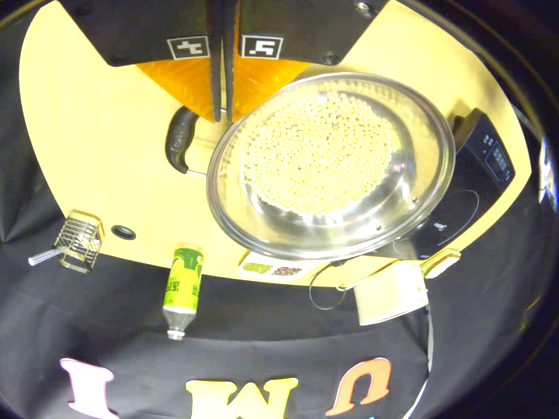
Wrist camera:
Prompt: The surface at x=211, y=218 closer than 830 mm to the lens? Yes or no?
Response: Yes.

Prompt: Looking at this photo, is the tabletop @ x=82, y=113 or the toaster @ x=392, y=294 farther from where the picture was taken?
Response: toaster

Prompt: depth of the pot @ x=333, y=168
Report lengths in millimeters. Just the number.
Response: 269

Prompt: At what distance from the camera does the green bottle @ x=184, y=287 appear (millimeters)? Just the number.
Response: 354

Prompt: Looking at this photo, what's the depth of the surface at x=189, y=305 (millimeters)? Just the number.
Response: 342

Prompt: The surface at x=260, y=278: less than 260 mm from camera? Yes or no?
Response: No.

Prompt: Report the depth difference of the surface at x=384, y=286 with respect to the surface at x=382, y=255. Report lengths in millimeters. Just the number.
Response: 164

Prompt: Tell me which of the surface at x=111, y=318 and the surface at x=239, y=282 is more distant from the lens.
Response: surface at x=239, y=282

